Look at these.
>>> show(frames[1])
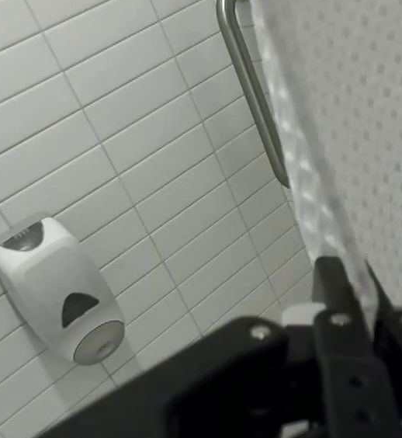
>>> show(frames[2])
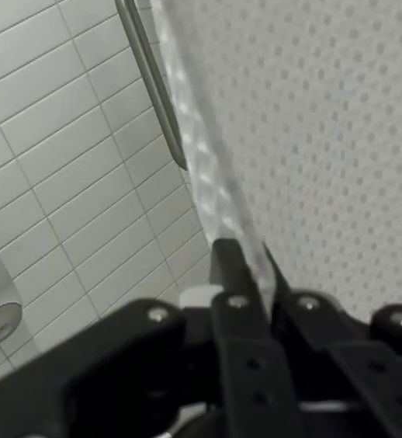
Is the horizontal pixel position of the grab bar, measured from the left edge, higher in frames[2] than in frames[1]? No
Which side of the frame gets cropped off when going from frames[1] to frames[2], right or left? Left
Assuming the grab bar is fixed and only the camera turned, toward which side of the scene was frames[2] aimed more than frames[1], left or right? Right
